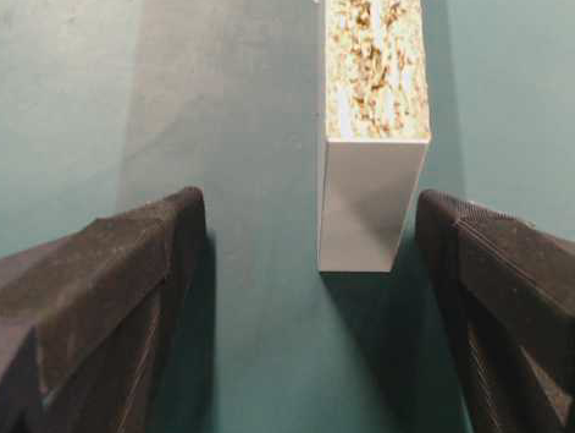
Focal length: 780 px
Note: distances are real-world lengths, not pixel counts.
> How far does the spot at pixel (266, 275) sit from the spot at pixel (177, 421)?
30 mm
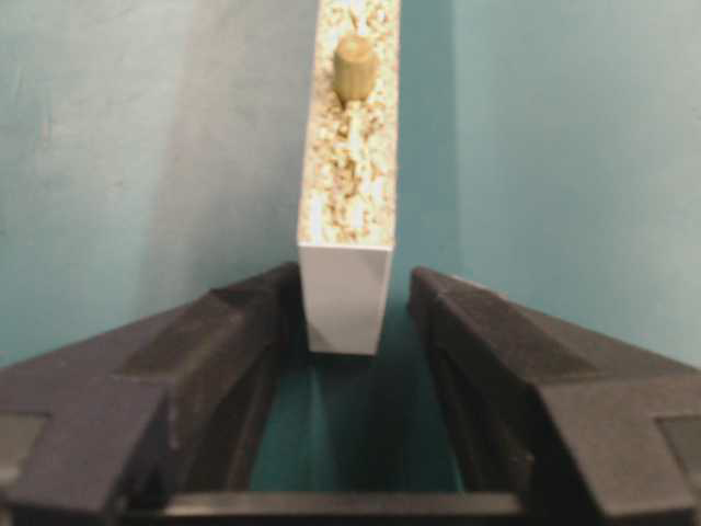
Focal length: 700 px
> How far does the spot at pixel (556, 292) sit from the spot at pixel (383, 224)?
64 mm
